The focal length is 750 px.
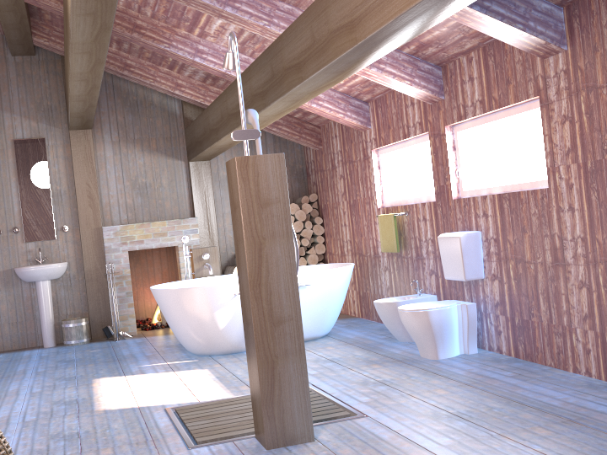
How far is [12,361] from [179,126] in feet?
11.1

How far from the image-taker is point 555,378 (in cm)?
463

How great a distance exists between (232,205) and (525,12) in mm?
2063

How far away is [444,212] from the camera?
6131mm

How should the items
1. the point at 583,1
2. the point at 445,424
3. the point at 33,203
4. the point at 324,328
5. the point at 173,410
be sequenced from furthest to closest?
1. the point at 33,203
2. the point at 324,328
3. the point at 173,410
4. the point at 583,1
5. the point at 445,424

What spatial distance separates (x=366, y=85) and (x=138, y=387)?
3.36 meters

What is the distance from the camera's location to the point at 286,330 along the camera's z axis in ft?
12.4

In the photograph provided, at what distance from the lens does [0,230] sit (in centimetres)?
844

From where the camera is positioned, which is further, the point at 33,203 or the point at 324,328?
the point at 33,203

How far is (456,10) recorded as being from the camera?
3337 millimetres

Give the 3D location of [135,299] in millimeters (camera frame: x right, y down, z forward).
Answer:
(-2278, 977, 10034)

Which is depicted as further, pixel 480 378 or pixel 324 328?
pixel 324 328

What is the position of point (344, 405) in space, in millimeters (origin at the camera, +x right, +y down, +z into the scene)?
(241, 1057, 4444)

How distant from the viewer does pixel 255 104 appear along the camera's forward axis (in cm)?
578

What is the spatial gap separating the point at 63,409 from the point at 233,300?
6.13 feet

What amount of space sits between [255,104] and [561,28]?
7.66 ft

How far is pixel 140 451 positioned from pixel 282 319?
3.46 ft

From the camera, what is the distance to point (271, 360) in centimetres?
375

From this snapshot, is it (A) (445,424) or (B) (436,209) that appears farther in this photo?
(B) (436,209)

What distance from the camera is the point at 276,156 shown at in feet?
12.4

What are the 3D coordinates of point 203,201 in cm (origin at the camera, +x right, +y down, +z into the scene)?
(-122, -31, 908)

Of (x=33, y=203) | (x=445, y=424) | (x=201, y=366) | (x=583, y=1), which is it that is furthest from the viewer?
(x=33, y=203)

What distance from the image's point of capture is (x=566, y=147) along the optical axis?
15.0ft
